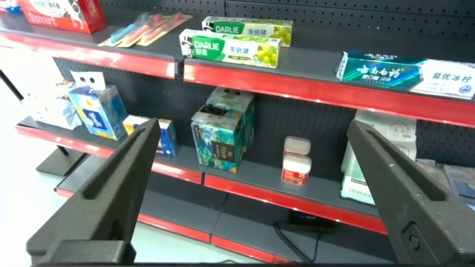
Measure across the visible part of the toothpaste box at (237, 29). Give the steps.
Real span ≈ 21.5 cm
Edge pixels: (202, 27), (292, 33)
Span in the image = √((292 − 202)² + (33 − 27)²) = 90 px
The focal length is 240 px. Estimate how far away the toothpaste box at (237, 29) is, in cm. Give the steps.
Depth = focal length × real span ÷ span in the image = 240 × 21.5 ÷ 90 = 57.3 cm
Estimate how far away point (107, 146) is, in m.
0.844
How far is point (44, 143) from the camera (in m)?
1.414
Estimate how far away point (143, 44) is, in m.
0.578
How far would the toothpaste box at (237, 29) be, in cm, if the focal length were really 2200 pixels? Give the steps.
Depth = focal length × real span ÷ span in the image = 2200 × 21.5 ÷ 90 = 525.6 cm
